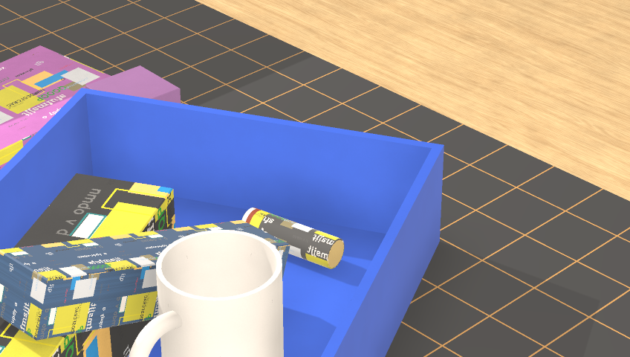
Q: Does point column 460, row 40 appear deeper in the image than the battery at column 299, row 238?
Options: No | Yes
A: Yes
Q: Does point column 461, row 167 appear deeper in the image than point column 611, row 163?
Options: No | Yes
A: No
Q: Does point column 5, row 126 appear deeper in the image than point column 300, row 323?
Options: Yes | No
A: Yes
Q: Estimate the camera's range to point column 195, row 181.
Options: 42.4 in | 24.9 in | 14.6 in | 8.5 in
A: 42.4 in
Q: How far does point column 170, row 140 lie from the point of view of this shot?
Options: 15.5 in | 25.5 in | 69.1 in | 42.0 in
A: 42.0 in
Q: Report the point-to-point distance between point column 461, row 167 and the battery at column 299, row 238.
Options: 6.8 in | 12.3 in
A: 6.8 in
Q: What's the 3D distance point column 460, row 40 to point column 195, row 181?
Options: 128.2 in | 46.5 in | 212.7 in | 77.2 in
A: 77.2 in
